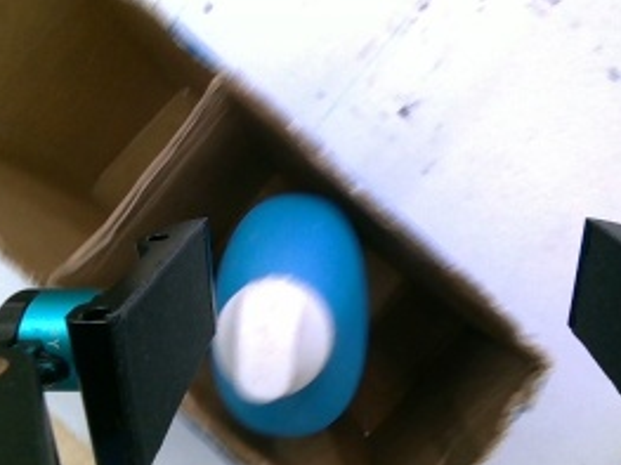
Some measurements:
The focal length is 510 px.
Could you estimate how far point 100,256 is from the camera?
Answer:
roughly 0.188 metres
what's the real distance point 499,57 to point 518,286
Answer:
roughly 0.153 metres
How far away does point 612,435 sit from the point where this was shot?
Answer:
roughly 0.304 metres
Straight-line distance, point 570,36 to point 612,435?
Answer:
roughly 0.262 metres
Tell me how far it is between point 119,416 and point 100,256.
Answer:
roughly 0.125 metres
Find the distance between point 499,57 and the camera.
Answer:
roughly 0.336 metres
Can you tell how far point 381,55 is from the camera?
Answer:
roughly 0.344 metres
